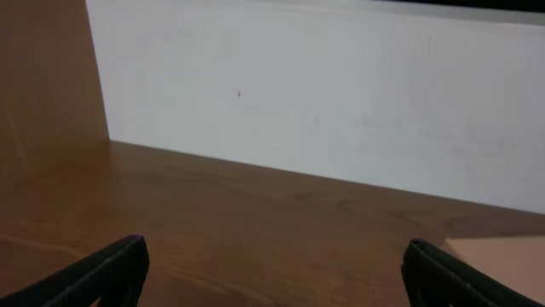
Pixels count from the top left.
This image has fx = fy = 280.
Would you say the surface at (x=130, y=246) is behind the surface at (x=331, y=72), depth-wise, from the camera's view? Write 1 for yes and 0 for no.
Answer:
0
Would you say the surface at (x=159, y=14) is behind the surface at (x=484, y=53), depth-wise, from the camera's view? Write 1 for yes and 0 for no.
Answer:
1
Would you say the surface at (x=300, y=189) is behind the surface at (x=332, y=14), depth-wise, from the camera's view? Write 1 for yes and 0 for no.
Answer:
1
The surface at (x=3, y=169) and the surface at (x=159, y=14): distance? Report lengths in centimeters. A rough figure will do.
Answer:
42
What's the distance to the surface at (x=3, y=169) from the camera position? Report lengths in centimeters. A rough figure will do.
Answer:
50
